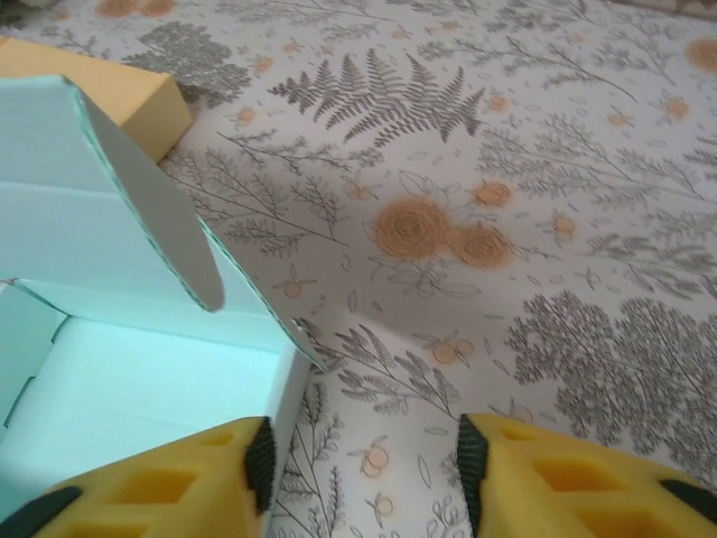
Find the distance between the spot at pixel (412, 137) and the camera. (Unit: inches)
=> Roughly 12 in.
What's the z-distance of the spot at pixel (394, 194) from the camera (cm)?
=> Roughly 27 cm.
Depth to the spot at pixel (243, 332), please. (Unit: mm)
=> Roughly 215 mm.
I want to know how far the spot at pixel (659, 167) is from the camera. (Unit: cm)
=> Roughly 27 cm.
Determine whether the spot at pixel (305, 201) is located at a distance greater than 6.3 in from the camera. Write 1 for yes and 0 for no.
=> 1
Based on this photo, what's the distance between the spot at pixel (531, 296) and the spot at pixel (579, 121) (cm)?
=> Roughly 14 cm.
